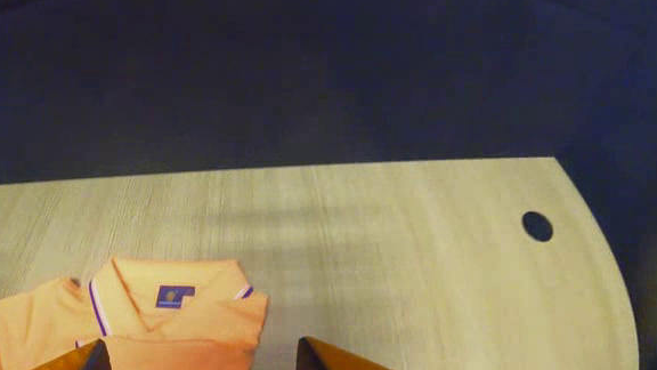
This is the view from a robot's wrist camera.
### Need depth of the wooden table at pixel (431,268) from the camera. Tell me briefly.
It's roughly 16 in from the lens.

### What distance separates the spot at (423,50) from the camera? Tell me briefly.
About 14 in from the camera.

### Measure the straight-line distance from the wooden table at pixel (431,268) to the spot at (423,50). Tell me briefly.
Just about 11 in.

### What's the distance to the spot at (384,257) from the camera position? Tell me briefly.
17 in.

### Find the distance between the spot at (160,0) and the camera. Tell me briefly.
11 in.

